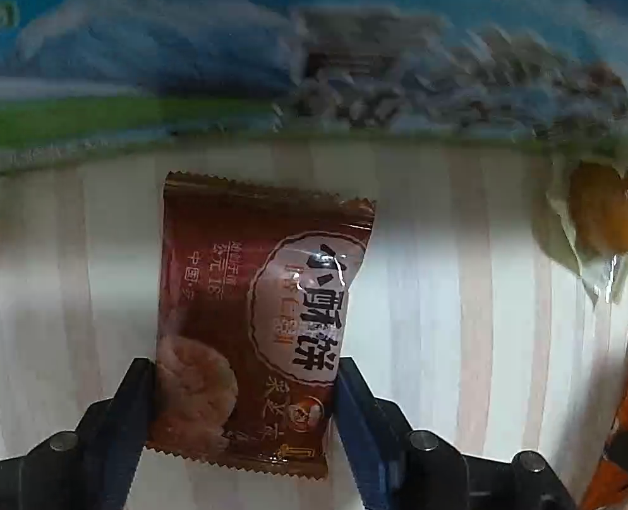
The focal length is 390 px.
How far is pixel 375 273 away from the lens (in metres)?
0.143

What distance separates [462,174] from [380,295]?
0.194ft

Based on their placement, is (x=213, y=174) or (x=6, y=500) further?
(x=213, y=174)

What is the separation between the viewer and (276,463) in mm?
123

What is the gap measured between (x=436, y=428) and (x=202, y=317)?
109 mm

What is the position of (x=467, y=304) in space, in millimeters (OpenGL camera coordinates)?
(64, -20, -150)

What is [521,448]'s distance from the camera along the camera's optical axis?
0.159 meters

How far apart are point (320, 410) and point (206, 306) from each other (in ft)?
0.169

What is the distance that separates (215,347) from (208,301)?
0.050 ft

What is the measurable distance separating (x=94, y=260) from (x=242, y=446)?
0.287 feet

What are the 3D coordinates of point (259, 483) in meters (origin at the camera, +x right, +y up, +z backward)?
(-0.018, -0.093, -0.138)

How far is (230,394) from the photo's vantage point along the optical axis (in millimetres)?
120

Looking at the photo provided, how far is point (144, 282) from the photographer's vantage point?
5.13 inches

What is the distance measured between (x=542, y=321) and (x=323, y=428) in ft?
0.369

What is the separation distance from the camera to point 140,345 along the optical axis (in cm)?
13.0

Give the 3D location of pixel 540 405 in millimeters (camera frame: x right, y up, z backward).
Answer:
(117, -72, -159)

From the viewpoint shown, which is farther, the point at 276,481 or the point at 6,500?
the point at 276,481

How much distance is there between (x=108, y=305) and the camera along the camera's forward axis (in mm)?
129

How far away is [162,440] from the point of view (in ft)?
0.382

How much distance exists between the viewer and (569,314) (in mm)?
160
